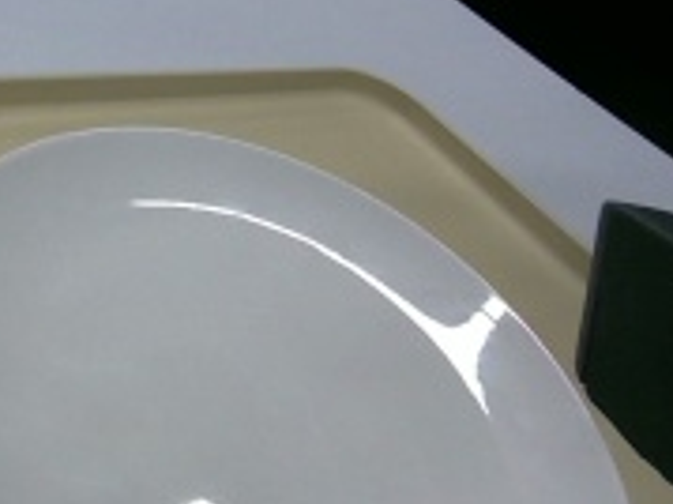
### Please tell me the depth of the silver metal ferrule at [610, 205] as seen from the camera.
I can't see the silver metal ferrule here.

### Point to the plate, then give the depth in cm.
[242, 370], 24.1 cm

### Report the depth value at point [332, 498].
I'd estimate 22.4 cm.

